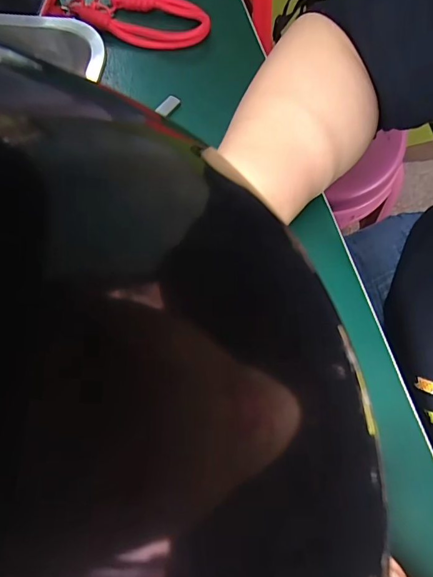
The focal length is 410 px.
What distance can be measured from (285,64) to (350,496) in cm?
24.7

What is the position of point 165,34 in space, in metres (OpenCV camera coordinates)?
(-0.041, -0.203, 0.324)

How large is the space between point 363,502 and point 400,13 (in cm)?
26.1

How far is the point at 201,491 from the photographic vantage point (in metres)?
0.235

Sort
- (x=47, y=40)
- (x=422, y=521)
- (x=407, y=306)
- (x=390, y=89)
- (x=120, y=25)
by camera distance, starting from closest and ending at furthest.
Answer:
(x=422, y=521)
(x=390, y=89)
(x=47, y=40)
(x=120, y=25)
(x=407, y=306)

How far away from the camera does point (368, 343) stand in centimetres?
25.7

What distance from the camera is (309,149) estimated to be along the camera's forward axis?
0.227 metres

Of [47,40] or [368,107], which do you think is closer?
[368,107]

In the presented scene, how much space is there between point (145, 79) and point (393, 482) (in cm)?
33.2

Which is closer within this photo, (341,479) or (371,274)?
(341,479)

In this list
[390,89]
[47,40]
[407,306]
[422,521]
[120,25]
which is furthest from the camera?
[407,306]

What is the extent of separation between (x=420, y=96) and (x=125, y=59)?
227 millimetres

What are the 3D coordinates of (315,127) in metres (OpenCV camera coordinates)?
(0.054, -0.088, 0.226)

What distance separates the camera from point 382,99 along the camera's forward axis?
10.17 inches

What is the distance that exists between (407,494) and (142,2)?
40.8 centimetres

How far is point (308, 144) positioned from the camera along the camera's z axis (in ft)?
0.740

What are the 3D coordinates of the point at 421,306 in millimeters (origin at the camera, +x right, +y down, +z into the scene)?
(194, 17, 404)

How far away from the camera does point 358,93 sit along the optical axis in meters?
0.234

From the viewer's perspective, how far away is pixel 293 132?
0.222 m

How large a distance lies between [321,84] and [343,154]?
4.1 centimetres

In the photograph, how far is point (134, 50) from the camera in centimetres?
33.6

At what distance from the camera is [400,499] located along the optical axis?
8.91 inches

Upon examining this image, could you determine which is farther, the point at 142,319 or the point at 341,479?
the point at 142,319
